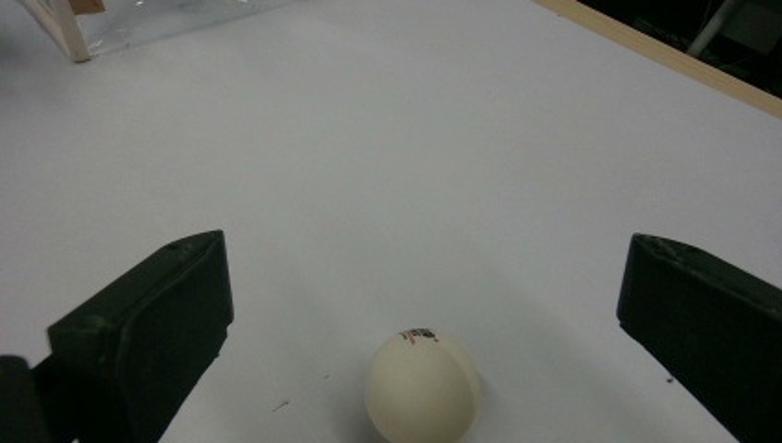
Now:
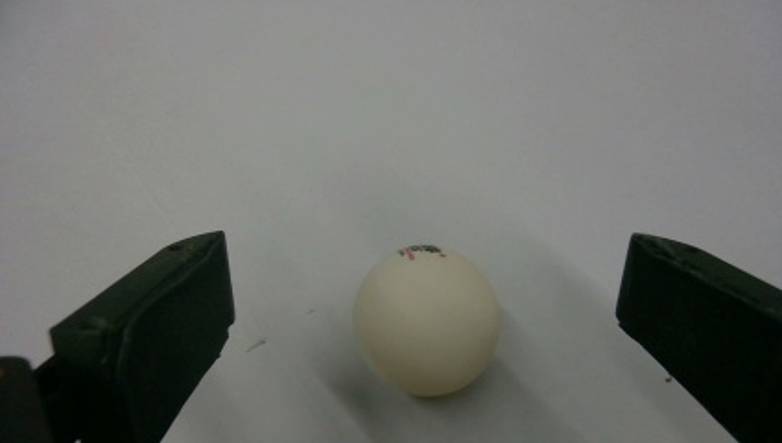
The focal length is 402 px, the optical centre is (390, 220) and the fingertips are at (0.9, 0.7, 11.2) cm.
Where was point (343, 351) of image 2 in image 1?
[354, 413]
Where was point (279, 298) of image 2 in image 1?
[299, 363]
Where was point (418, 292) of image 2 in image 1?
[418, 371]
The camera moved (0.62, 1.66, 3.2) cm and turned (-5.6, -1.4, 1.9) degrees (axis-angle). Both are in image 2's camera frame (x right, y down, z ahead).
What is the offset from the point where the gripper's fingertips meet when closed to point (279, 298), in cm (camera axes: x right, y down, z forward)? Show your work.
Match in image 1: (299, 363)
Lens distortion: small
With the camera's turn undone = (299, 363) rotated by (5.6, 1.4, -1.9) degrees = (316, 322)
Disparity in x = 316 − 279 = 37 px
Pixels from centre = 316 − 390 = -74 px
Depth = (focal length × move right − pixels from centre × move ahead) / disparity = (402 × 0.62 − (-74) × 3.2) / 37 = (249.24 − (-236.8)) / 37 = 486.04 / 37 = 13.1 cm
Right of the camera = (x − centre x) × depth / focal length = (279 − 390) × 13.1 / 402 = -3.6 cm
Down from the camera = (y − centre y) × depth / focal length = (298 − 220) × 13.1 / 402 = 2.5 cm
From the fingertips = (right, down, depth) − fingertips = (-3.6, 2.5, 13.1) − (0.9, 0.7, 11.2) = (-4.5, 1.8, 1.9) cm
Between the fingers? no
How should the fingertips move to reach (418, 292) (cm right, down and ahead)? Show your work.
Match in image 1: (418, 371)
Lens distortion: small
With the camera's turn undone = (418, 371) rotated by (5.6, 1.4, -1.9) degrees = (431, 327)
Disparity in y = 327 − 292 = 35 px
Pixels from centre = 327 − 220 = 107 px
Depth = (focal length × move down − pixels from centre × move ahead) / disparity = (402 × 1.66 − 107 × 3.2) / 35 = (667.32 − 342.4) / 35 = 324.92 / 35 = 9.3 cm
Right of the camera = (x − centre x) × depth / focal length = (418 − 390) × 9.3 / 402 = 0.6 cm
Down from the camera = (y − centre y) × depth / focal length = (292 − 220) × 9.3 / 402 = 1.7 cm
From the fingertips = (right, down, depth) − fingertips = (0.6, 1.7, 9.3) − (0.9, 0.7, 11.2) = (-0.3, 1.0, -1.9) cm
Between the fingers? yes
